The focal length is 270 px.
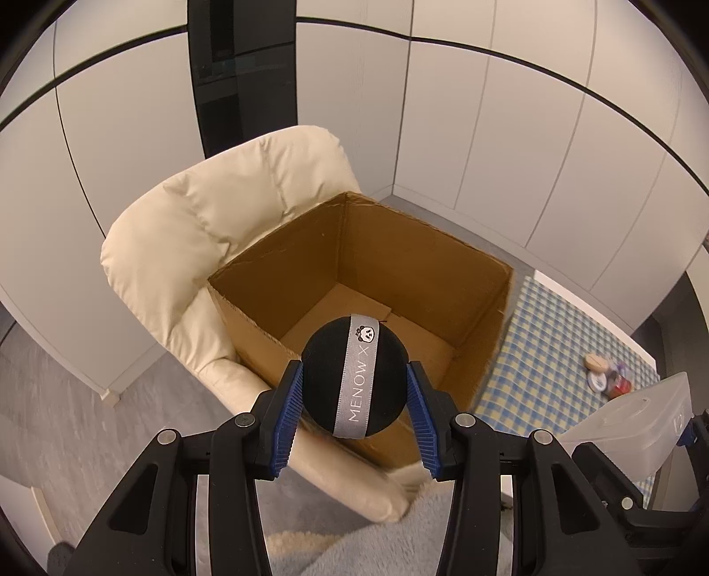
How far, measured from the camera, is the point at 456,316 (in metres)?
0.445

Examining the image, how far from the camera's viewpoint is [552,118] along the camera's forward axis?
748 mm

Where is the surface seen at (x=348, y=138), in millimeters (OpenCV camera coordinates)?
(-22, -727, 1070)

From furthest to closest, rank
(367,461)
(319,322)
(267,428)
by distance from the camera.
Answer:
(319,322)
(367,461)
(267,428)

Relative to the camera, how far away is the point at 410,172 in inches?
57.68

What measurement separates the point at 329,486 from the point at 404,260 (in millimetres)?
348

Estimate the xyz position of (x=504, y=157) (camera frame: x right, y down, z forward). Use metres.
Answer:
(0.737, -0.697, 1.045)

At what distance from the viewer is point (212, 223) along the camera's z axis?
0.373 m

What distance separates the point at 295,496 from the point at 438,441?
782 millimetres

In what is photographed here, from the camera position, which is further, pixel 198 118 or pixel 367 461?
pixel 198 118

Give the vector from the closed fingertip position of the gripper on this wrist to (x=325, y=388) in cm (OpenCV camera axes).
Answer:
(-1.1, 0.2, -2.0)

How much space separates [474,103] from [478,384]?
1.340 meters

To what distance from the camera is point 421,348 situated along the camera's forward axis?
48.5 centimetres

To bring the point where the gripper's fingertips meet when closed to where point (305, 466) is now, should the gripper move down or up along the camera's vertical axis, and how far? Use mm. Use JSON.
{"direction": "down", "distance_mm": 145}

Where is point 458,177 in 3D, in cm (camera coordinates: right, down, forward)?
(56.9, -66.6, 128.9)

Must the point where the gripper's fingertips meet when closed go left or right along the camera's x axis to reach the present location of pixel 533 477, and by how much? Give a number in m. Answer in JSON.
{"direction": "right", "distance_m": 0.050}

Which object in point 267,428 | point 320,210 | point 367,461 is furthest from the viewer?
point 320,210

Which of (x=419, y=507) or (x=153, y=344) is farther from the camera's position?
(x=153, y=344)

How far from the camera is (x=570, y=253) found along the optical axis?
1067 millimetres

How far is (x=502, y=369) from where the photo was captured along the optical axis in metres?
0.418

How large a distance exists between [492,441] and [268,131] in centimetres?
97.6

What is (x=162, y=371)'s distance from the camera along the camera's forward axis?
2.717 ft

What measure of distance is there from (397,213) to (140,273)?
1.222ft

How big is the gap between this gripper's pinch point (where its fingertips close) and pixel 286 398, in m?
0.048

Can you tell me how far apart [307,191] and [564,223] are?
1.262 meters

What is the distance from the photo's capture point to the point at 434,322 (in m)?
0.486

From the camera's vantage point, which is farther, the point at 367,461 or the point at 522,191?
the point at 522,191
